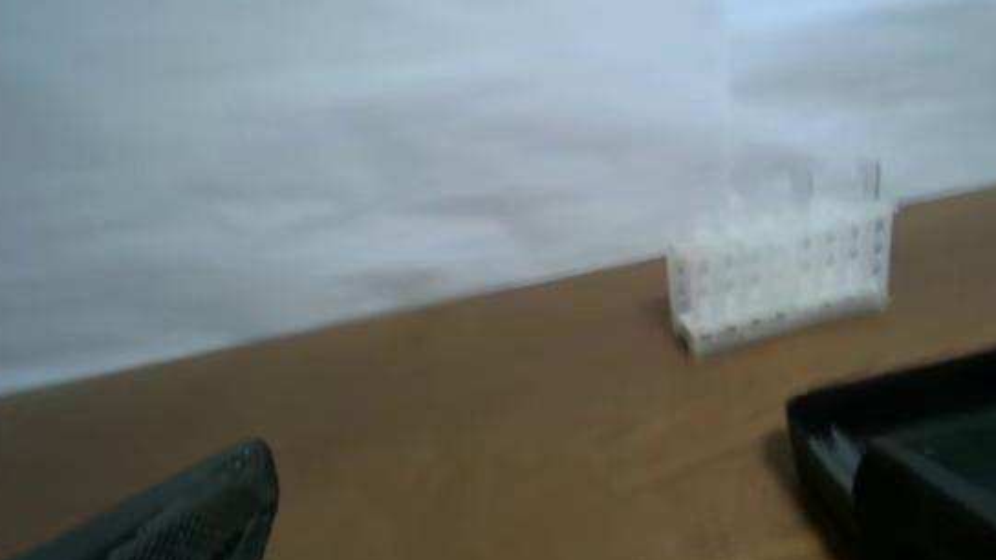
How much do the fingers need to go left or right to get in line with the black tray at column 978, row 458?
Roughly 9.2 in right for the black tray at column 978, row 458.
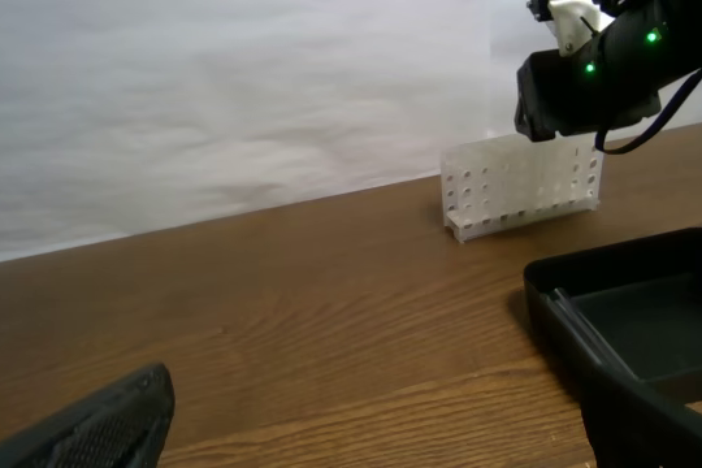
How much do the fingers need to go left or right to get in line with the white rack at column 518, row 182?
Roughly 5.2 in right for the white rack at column 518, row 182.
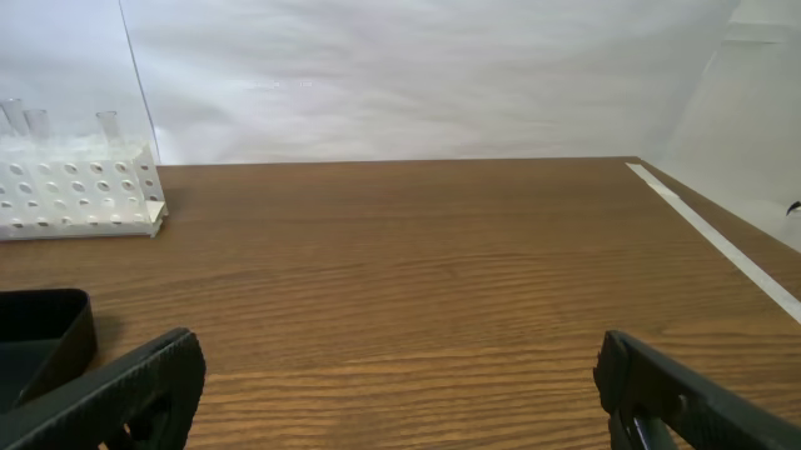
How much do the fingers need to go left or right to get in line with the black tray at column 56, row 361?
Roughly 8.5 in left for the black tray at column 56, row 361.
